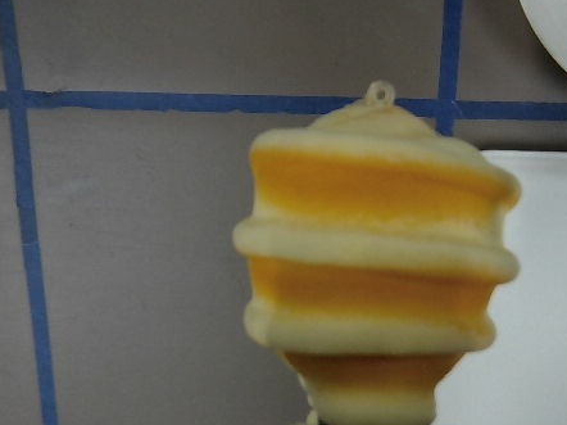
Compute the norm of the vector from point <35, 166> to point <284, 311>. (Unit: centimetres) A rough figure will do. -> 27
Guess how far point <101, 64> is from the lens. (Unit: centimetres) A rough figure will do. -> 33
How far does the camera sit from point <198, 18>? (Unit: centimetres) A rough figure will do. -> 32
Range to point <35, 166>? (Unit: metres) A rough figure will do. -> 0.35
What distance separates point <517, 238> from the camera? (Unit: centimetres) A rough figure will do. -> 34
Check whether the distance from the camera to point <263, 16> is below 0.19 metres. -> No.
